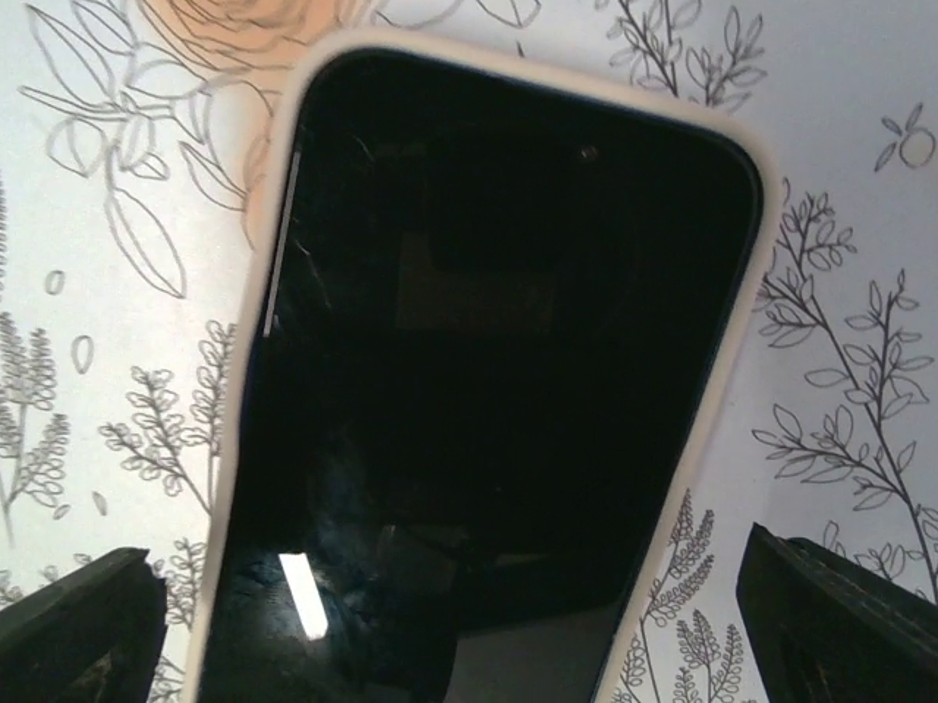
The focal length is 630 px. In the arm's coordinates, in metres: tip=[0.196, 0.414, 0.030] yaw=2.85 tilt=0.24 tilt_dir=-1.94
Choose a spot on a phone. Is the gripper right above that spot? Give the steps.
Phone: at (515, 240)
Where the gripper would land: (463, 519)
Gap right in the picture: about 0.009 m
Gap up in the picture: about 0.050 m
Picture right, in the arm's axes = (cos(yaw), sin(yaw)) = (cos(2.85), sin(2.85)) = (-0.958, 0.287)
Picture up, in the arm's axes = (-sin(yaw), cos(yaw)) = (-0.287, -0.958)
Move = gap right * picture right + gap up * picture up = 0.009 * (-0.958, 0.287) + 0.050 * (-0.287, -0.958) = (-0.023, -0.045) m
Goal = tip + move = (0.196, 0.414) + (-0.023, -0.045) = (0.173, 0.369) m
Length of the move = sqrt((-0.023)^2 + (-0.045)^2) = 0.051 m
Lined up (within 0.02 m)? 0.051 >= 0.02, so no
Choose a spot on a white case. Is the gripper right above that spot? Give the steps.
White case: at (566, 81)
Where the gripper would land: (463, 519)
Gap right in the picture: about 0.017 m
Gap up in the picture: about 0.075 m
Picture right, in the arm's axes = (cos(yaw), sin(yaw)) = (cos(2.85), sin(2.85)) = (-0.958, 0.287)
Picture up, in the arm's axes = (-sin(yaw), cos(yaw)) = (-0.287, -0.958)
Move = gap right * picture right + gap up * picture up = 0.017 * (-0.958, 0.287) + 0.075 * (-0.287, -0.958) = (-0.038, -0.067) m
Goal = tip + move = (0.196, 0.414) + (-0.038, -0.067) = (0.158, 0.347) m
Length of the move = sqrt((-0.038)^2 + (-0.067)^2) = 0.077 m
Lined up (within 0.02 m)? 0.077 >= 0.02, so no
